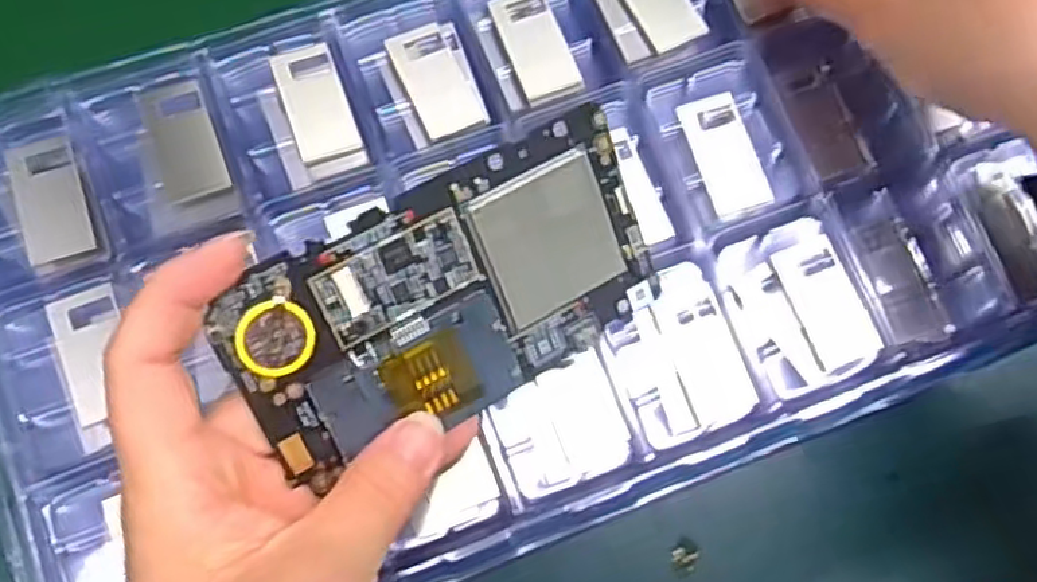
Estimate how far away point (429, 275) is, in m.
0.245
